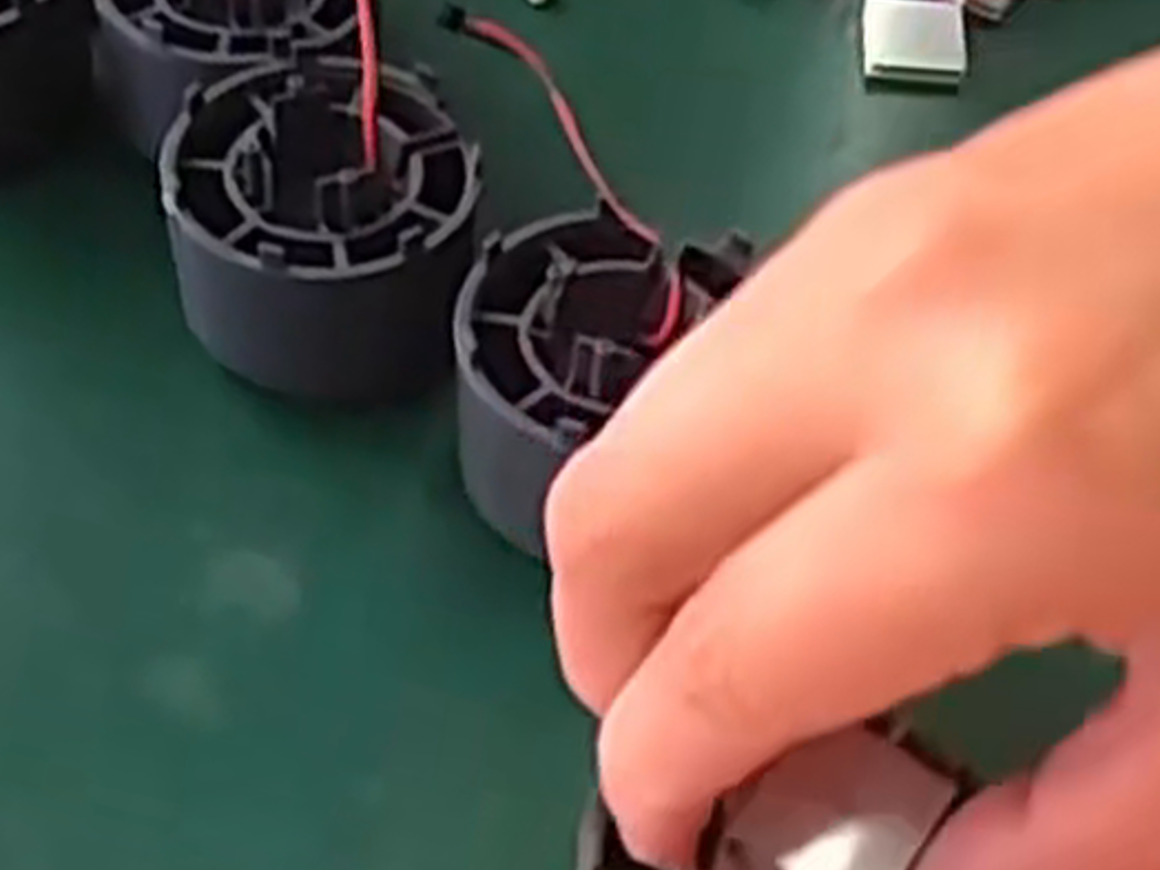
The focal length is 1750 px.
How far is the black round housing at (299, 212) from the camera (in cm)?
30.0
